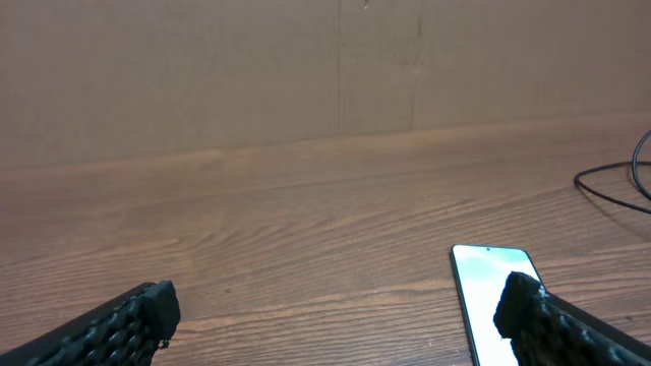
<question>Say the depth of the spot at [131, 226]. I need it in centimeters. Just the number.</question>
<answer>40.5</answer>
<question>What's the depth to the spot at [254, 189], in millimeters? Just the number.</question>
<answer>471</answer>
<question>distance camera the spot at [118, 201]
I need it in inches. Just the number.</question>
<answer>17.8</answer>
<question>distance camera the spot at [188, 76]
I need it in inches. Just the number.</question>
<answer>21.2</answer>
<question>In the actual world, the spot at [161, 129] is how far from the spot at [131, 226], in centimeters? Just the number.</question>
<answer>22.2</answer>
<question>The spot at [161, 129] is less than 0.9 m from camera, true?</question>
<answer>yes</answer>
